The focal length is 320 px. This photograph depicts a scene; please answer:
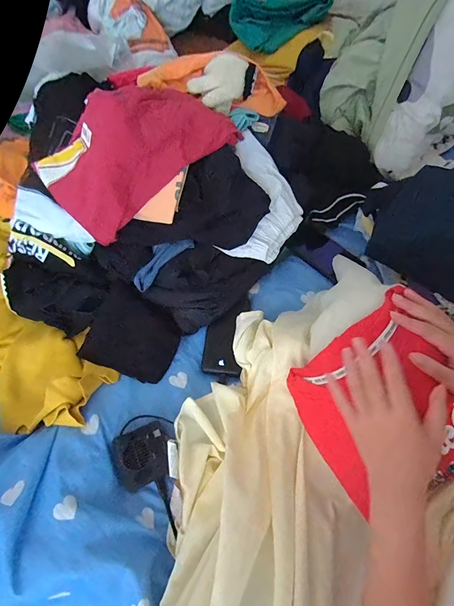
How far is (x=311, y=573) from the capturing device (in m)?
0.35

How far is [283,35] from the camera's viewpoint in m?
0.93

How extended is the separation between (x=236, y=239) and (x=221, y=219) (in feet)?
0.14

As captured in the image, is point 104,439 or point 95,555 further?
point 104,439

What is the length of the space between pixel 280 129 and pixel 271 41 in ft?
1.58

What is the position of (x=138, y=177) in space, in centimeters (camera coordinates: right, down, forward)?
(-14.6, -20.8, 52.4)

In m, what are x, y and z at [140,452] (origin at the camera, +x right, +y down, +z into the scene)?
(-0.126, 0.219, 0.463)

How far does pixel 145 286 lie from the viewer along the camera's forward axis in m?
0.57

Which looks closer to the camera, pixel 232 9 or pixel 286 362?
pixel 286 362

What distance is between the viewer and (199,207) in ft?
1.79

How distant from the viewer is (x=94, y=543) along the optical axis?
397 mm

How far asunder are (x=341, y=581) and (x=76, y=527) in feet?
1.07

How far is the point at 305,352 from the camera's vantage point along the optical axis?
1.642 feet

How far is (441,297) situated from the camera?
541 millimetres

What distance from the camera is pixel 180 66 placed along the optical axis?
0.63 meters

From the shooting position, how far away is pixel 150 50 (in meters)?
0.89

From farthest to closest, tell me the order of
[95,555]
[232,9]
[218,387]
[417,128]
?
[232,9]
[417,128]
[218,387]
[95,555]

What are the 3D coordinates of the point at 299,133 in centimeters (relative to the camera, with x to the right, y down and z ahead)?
(15.9, -37.2, 69.3)

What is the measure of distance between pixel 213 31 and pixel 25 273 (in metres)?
1.11

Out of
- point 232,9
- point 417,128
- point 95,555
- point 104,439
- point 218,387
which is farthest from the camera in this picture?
point 232,9

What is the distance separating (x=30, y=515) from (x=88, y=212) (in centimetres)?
45.2

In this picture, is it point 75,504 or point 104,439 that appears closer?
point 75,504

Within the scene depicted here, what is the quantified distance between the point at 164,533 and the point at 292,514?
199 millimetres
